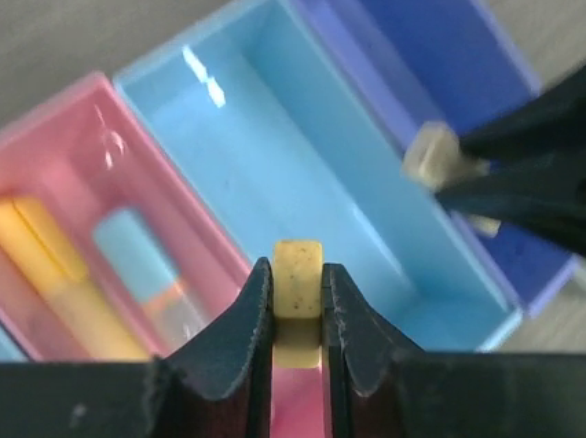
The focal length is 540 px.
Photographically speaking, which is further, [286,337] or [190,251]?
[190,251]

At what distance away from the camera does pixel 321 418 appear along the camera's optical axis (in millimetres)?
247

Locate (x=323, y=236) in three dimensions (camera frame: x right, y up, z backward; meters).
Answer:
(0.016, -0.009, -0.274)

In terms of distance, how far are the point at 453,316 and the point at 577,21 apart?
21.4 cm

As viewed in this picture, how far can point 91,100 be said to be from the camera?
195 millimetres

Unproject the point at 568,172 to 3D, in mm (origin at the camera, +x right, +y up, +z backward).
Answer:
(73, 12, -140)

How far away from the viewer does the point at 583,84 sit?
0.473 feet

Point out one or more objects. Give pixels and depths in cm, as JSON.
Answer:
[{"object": "blue-capped tube", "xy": [142, 262], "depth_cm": 23.5}, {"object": "yellow marker", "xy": [39, 272], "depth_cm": 21.9}, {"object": "tan eraser", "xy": [299, 257], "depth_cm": 13.6}]

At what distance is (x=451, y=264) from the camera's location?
0.768 ft

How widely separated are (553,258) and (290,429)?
5.60 inches

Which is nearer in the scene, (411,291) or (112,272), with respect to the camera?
(112,272)

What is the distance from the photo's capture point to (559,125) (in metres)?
0.155

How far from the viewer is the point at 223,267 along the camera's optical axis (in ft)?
0.840

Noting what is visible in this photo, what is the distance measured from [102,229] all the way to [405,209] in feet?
0.440

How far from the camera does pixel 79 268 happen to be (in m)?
0.229

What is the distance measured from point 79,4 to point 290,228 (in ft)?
0.488

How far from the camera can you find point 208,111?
0.872 ft

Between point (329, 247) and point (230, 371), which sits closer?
point (230, 371)
